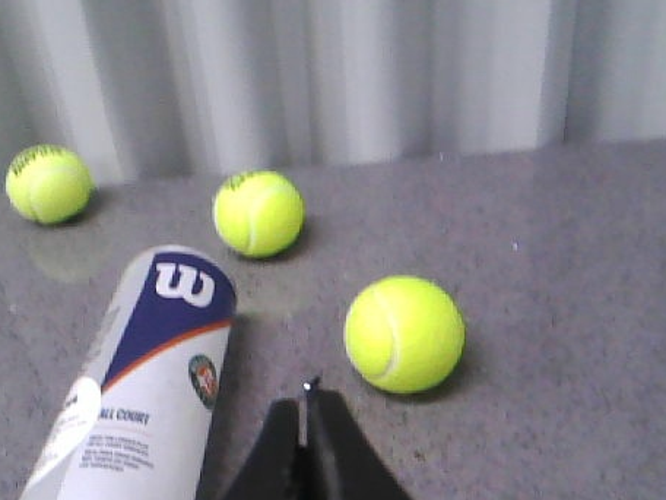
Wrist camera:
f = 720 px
Find which of point [38, 315] and the loose ball at [405, 335] lies farther from the camera.
Answer: point [38, 315]
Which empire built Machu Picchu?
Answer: Machu Picchu was built by the Inca Empire.
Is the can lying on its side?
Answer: Yes, the can is lying on its side.
Need depth of point [479, 369] from the camera. In m, please. Digits only.
Answer: 0.433
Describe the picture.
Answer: Three yellow-green tennis balls and a Wilson can sit on a dark speckled surface in front of a pale, folded backdrop, with a dark gripper at the bottom edge.
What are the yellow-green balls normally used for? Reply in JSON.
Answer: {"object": "tennis ball", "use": "playing tennis"}
For this photo, is point [598, 244] or point [66, 487] closer to the camera?
Answer: point [66, 487]
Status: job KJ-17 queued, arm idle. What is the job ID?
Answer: The job ID is KJ-17.
